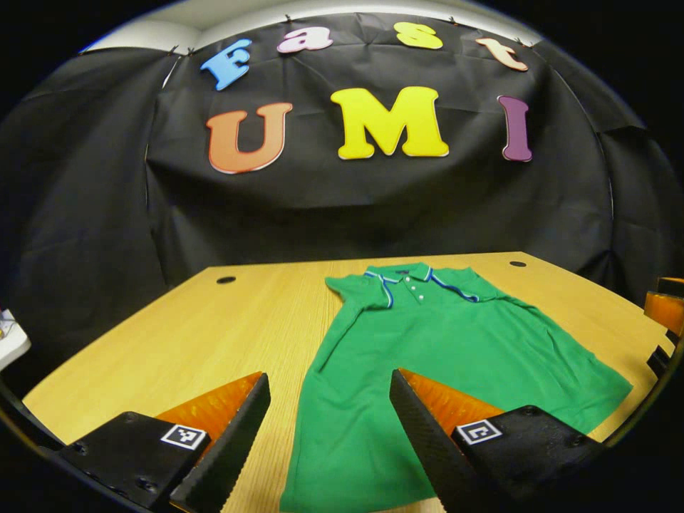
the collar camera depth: 49.3 cm
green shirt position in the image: column 442, row 356
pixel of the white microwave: no white microwave in this image
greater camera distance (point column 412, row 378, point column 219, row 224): point column 219, row 224
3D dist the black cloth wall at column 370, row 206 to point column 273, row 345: 50.2 cm
